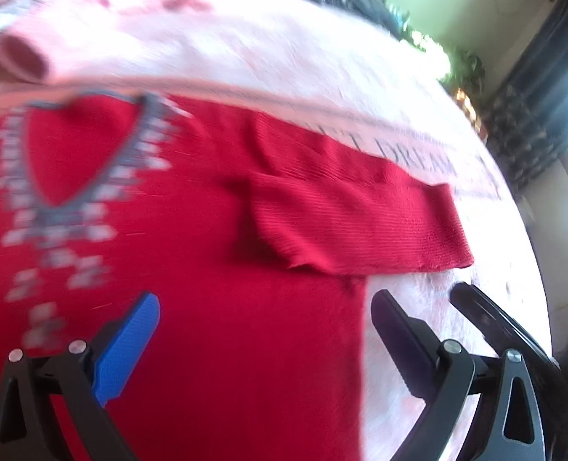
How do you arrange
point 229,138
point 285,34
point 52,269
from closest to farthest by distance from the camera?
point 52,269 < point 229,138 < point 285,34

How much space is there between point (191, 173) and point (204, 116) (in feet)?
0.21

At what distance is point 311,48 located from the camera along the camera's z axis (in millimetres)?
358

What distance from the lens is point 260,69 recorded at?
0.28 meters

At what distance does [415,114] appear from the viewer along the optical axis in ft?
1.27

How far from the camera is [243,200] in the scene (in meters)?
0.18

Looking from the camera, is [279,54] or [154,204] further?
[279,54]

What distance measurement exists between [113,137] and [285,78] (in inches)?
8.65

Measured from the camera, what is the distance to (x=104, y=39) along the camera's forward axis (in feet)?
0.68

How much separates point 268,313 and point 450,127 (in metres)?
0.56

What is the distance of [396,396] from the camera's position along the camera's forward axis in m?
0.17

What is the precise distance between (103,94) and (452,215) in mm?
387

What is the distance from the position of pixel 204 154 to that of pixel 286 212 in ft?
0.25

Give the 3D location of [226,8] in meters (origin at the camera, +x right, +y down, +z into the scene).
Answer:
(-0.101, -0.425, 0.346)

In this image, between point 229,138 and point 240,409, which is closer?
point 240,409

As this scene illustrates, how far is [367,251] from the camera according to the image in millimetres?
205

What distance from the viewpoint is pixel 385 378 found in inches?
6.66

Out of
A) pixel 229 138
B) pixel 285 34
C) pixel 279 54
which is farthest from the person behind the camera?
pixel 285 34

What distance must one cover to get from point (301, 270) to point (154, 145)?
0.14 metres

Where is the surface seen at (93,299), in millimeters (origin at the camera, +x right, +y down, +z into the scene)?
(-109, 41, 115)

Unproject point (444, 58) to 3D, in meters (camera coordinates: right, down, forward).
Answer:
(1.080, -1.104, 1.156)

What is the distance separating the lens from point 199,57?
0.25m

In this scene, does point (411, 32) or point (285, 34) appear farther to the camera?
point (411, 32)
